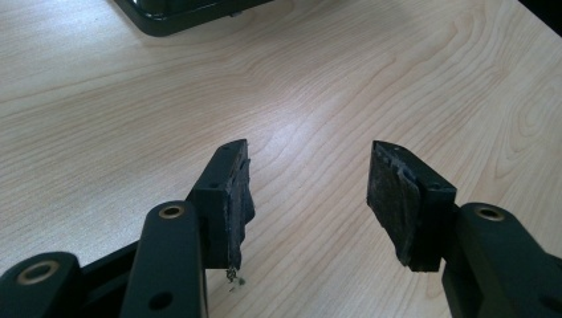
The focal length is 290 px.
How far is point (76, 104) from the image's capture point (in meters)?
0.149

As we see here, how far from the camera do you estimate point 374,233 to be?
170 mm

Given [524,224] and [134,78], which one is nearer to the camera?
[134,78]

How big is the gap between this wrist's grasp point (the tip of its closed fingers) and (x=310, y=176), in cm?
6.4

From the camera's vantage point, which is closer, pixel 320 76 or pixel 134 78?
pixel 134 78

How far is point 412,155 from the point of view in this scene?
0.295 ft

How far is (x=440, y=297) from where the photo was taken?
165 mm

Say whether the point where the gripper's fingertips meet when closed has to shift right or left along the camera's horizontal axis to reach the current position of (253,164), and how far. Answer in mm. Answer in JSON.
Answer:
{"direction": "left", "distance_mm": 26}

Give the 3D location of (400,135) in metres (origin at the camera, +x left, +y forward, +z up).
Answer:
(-0.090, 0.215, 0.018)

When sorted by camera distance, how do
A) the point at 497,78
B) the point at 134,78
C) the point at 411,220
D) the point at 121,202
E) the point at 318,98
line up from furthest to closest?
the point at 497,78 > the point at 318,98 > the point at 134,78 > the point at 121,202 > the point at 411,220

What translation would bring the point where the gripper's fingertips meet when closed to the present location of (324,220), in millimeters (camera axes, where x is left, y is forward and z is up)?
(-15, 53, -33)

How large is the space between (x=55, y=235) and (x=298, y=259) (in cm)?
11.1

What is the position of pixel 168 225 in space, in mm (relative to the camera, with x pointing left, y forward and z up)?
(26, 65, -15)

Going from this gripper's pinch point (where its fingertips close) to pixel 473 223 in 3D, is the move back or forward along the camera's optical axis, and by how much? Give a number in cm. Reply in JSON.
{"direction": "back", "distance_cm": 4.7}

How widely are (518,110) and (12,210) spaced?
0.394 meters

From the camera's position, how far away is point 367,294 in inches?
6.01

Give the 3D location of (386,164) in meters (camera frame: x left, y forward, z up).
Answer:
(-0.034, 0.092, -0.002)

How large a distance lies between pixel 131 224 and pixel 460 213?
130 mm

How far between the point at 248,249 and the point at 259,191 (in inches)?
1.26

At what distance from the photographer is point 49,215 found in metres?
0.124

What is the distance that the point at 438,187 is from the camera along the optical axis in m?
0.072

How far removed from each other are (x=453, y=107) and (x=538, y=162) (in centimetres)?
9.2

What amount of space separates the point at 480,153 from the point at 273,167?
0.183m

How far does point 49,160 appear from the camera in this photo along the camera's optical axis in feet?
0.437

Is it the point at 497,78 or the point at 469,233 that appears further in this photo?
the point at 497,78

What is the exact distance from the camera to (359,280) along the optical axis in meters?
0.155

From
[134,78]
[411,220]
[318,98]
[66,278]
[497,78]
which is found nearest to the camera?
[66,278]
